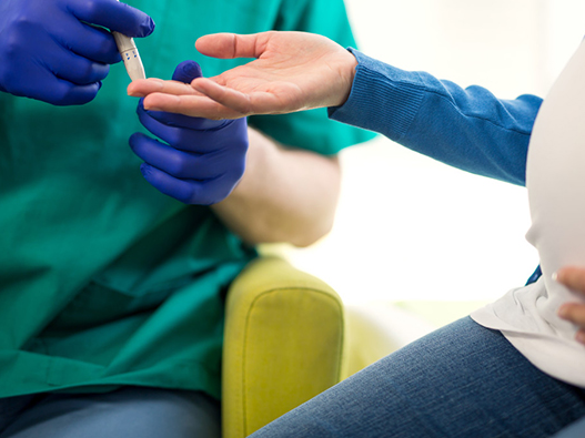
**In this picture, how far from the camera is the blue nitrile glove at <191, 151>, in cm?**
61.3 cm

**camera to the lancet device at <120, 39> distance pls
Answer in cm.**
57.2 cm

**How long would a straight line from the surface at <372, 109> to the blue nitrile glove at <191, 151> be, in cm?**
16.0 cm

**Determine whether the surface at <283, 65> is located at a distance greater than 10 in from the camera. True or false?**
true

